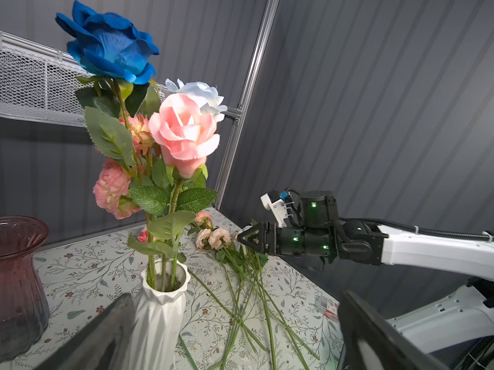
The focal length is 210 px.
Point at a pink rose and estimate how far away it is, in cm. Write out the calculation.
Pixel: (183, 130)
Opposite edges: (155, 112), (208, 155)
Apparent size = sqrt((208 - 155)^2 + (155 - 112)^2) = 68 px
Real size: about 5.6 cm
Depth = focal length * real size / apparent size = 210 * 5.6 / 68 = 17.3 cm
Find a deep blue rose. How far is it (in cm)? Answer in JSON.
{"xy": [111, 49], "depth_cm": 17.4}
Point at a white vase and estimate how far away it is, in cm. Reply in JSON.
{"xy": [160, 306], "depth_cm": 28.9}
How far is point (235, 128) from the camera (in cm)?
99.0
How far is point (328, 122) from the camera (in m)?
0.757
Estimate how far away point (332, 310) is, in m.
0.689
